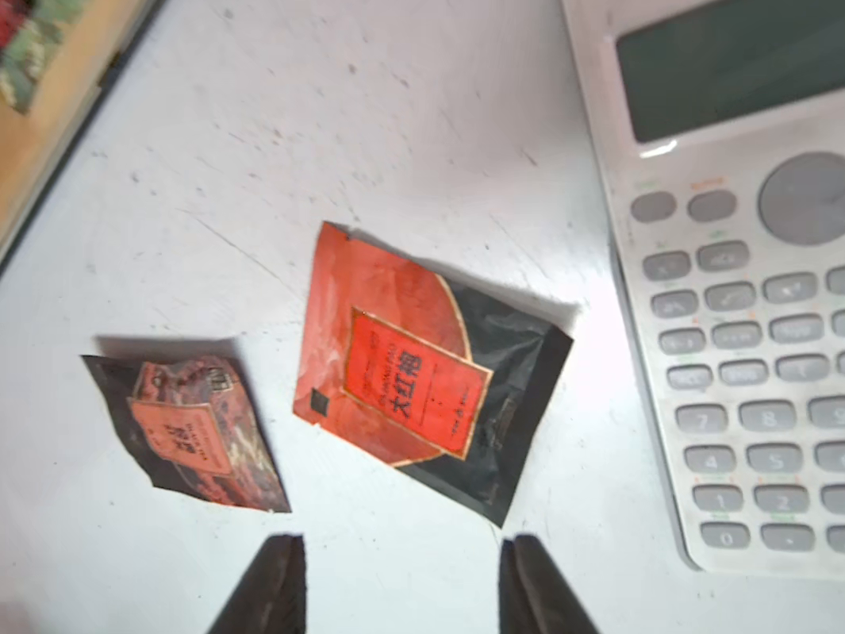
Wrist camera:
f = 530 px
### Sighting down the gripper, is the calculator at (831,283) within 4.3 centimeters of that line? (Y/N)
N.

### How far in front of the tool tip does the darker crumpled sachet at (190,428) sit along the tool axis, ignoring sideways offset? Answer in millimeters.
Approx. 118 millimeters.

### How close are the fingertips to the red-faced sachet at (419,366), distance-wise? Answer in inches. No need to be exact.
Approx. 3 inches.

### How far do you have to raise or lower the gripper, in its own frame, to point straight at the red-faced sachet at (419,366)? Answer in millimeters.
21 millimeters down.

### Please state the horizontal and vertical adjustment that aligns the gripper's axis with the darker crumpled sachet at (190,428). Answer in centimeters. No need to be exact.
10 centimeters to the left; 8 centimeters down.

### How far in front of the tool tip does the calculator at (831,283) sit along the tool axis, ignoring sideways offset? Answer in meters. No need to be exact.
Approx. 0.05 meters.

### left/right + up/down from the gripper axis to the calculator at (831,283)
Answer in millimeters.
94 millimeters to the right; 30 millimeters up.

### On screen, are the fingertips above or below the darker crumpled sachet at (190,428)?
Below.

